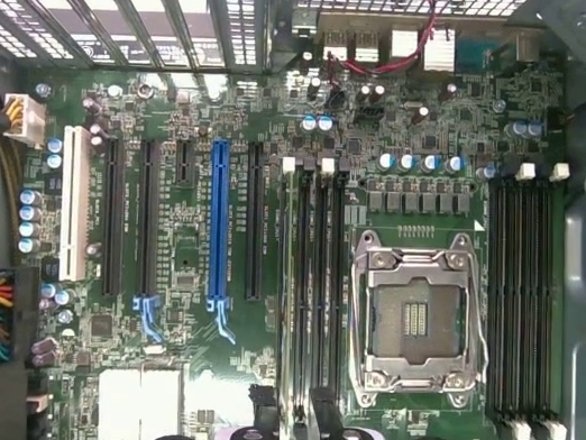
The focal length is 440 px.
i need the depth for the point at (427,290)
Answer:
The point at (427,290) sits about 26.3 cm away.
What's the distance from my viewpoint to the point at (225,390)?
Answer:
Depth: 25.3 cm.
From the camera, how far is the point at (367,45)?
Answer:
Close to 25.6 cm.
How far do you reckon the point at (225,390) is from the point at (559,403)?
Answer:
They're about 20.0 cm apart.
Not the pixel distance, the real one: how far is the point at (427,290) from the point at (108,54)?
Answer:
My estimate is 22.6 cm.
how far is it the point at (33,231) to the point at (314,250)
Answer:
Roughly 16.3 cm.
